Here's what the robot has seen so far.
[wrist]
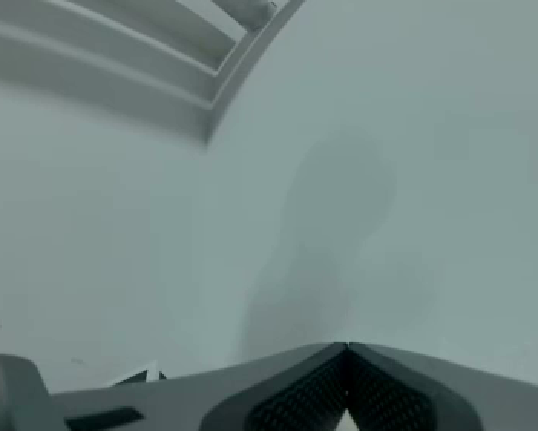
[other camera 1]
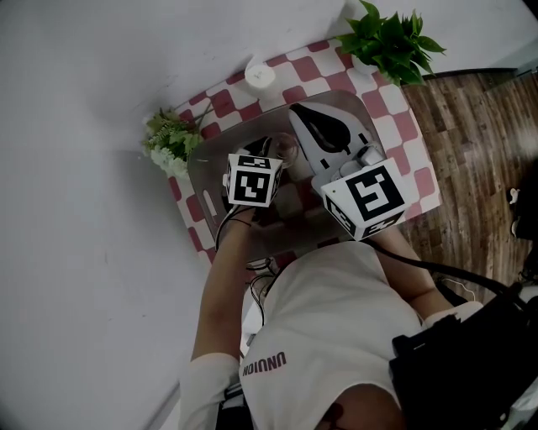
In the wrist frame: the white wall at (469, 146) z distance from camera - 26.7 cm
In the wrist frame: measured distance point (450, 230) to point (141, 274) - 72.4 cm
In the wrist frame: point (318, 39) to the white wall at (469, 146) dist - 49.8 cm
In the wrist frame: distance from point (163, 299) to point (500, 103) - 88.4 cm
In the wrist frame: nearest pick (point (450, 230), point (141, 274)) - point (450, 230)
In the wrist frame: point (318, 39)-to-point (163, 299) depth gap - 10.0 cm
